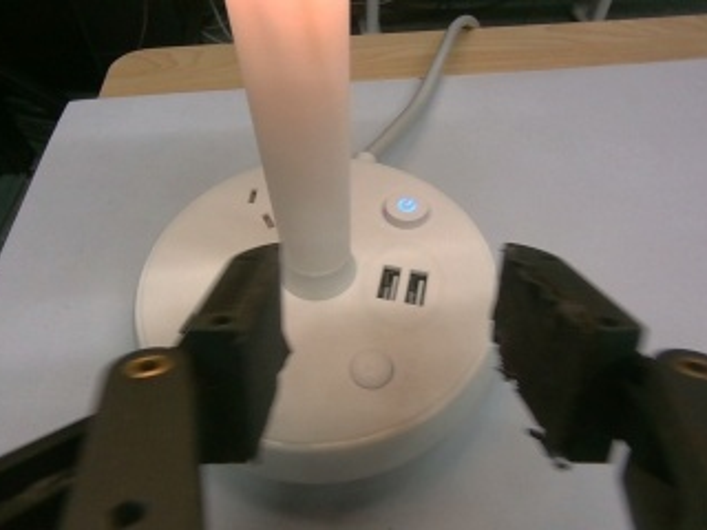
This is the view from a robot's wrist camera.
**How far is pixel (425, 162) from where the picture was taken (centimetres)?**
About 23.2cm.

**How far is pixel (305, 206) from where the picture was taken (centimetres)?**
About 12.2cm.

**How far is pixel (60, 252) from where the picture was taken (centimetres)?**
About 19.9cm.

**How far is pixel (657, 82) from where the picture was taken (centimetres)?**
About 27.5cm.

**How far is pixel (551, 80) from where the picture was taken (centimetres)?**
About 27.7cm.

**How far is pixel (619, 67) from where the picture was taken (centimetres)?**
About 28.5cm.

